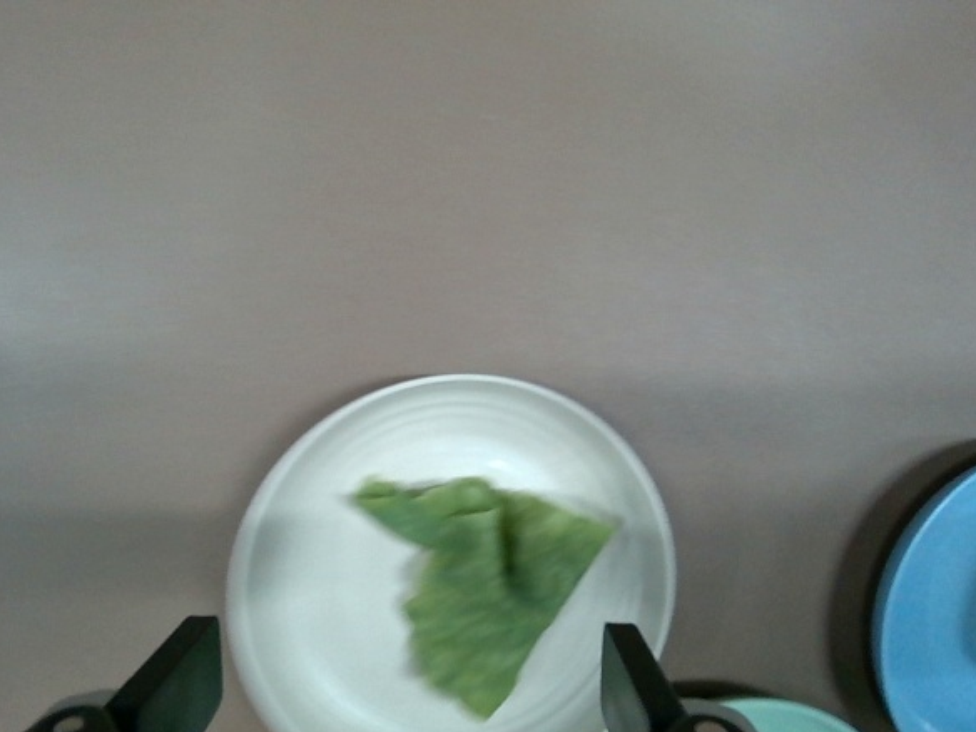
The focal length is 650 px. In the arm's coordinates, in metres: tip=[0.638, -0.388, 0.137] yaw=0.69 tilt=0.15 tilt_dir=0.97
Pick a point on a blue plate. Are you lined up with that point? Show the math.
Blue plate: pixel (928, 602)
Spot straight below the gripper: (389, 530)
Offset right in the picture ≈ 0.275 m
Offset up in the picture ≈ -0.050 m
Picture right, in the arm's axes = (cos(yaw), sin(yaw)) = (cos(0.69), sin(0.69)) = (0.771, 0.637)
Picture up, in the arm's axes = (-sin(yaw), cos(yaw)) = (-0.637, 0.771)
Move = offset right × picture right + offset up × picture up = 0.275 × (0.771, 0.637) + (-0.050) × (-0.637, 0.771) = (0.244, 0.137) m
Target = tip + move = (0.638, -0.388) + (0.244, 0.137) = (0.882, -0.251) m
Length of the move = √(0.244² + 0.137²) = 0.280 m
Lined up (within 0.02 m)? 0.280 ≥ 0.02, so no
